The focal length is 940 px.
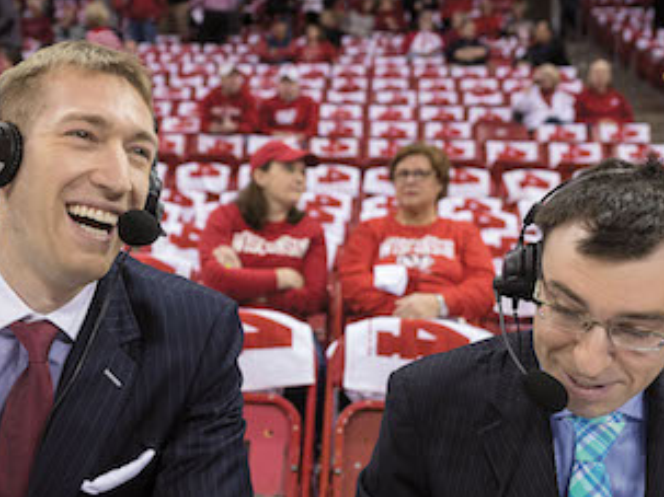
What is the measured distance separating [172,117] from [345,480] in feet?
24.2

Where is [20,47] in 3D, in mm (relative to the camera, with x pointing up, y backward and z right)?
(2788, -13078, -4320)

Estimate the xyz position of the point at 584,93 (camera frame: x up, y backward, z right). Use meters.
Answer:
(1.48, -9.22, 2.40)

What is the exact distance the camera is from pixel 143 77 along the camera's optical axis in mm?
1492

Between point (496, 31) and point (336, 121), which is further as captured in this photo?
point (496, 31)

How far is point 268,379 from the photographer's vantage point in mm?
3180

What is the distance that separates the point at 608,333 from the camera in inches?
52.7

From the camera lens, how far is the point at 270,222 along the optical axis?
14.6 feet

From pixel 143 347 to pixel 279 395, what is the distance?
175cm

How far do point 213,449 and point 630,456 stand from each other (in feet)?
2.18

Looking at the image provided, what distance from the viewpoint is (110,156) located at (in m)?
1.41

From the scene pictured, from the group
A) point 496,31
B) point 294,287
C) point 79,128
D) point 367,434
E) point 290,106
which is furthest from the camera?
point 496,31

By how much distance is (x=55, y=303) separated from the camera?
147 cm

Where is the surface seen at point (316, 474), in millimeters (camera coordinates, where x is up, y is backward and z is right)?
(-841, -3460, -58)

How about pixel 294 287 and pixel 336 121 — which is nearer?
pixel 294 287

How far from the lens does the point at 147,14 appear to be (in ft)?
45.2

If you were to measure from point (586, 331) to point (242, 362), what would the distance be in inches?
77.2

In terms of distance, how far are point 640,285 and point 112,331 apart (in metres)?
0.78

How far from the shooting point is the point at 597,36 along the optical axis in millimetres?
15157

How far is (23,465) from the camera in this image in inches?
54.9

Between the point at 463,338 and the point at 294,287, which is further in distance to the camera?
the point at 294,287

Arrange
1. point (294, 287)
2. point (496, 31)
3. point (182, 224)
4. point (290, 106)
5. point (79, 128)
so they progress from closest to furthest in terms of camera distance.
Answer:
point (79, 128), point (294, 287), point (182, 224), point (290, 106), point (496, 31)

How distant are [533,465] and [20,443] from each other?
79 centimetres
